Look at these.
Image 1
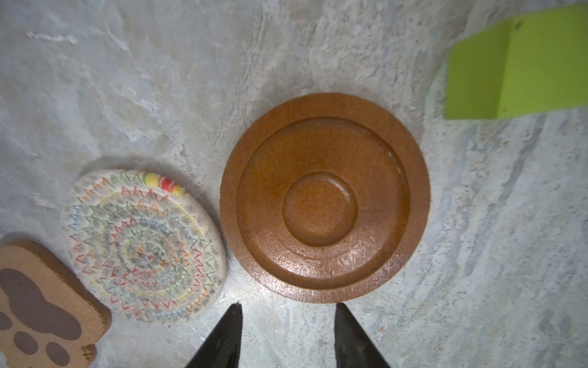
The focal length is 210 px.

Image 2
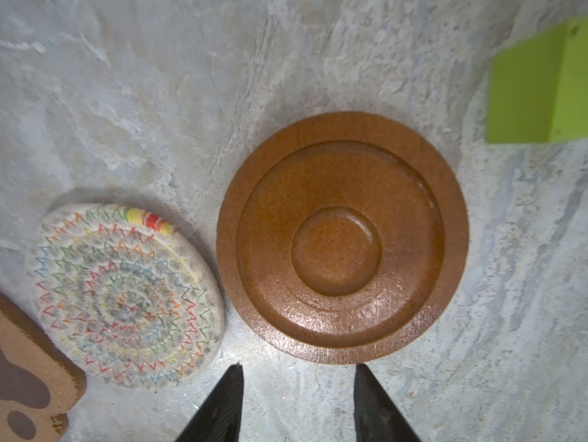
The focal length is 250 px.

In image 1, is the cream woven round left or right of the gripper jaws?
left
